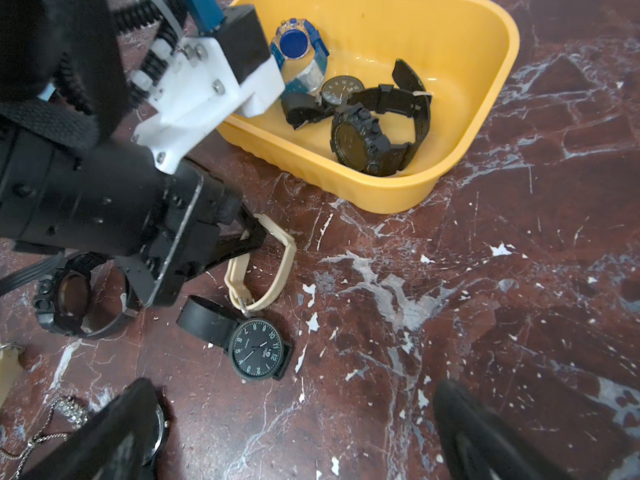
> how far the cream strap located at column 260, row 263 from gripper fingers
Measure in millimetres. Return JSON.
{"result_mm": 151}
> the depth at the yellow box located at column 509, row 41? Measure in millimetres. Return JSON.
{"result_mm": 186}
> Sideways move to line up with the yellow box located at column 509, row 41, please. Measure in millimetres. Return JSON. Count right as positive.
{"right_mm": 141}
